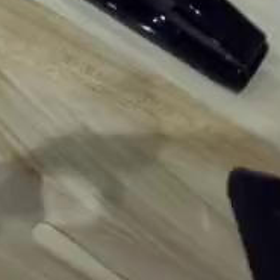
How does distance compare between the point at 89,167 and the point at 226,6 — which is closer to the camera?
the point at 226,6

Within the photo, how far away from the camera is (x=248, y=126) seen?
1.122ft

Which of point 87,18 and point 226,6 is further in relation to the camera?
point 87,18

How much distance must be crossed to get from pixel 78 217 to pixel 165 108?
8.4cm

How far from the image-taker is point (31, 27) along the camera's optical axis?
334mm

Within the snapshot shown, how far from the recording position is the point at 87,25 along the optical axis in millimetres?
338

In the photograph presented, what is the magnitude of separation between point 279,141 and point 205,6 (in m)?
0.10

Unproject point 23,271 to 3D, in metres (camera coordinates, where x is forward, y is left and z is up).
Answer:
(0.314, 0.067, -0.076)

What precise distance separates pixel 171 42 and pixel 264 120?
73 mm

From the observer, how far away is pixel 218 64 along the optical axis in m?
0.33

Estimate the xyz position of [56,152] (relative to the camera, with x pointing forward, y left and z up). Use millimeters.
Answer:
(326, 50, -7)

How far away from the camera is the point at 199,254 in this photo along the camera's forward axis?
1.077 feet

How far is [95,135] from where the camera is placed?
33.0 centimetres

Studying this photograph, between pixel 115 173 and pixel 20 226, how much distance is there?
0.06 m

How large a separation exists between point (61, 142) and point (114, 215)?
0.175ft

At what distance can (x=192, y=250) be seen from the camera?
32.8 cm

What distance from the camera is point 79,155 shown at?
1.073 ft

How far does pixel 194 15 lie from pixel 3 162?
0.14 m

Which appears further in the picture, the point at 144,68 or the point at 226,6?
the point at 144,68

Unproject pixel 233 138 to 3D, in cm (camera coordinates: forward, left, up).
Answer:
(34.0, -5.6, 0.1)

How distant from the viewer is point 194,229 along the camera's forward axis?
330mm
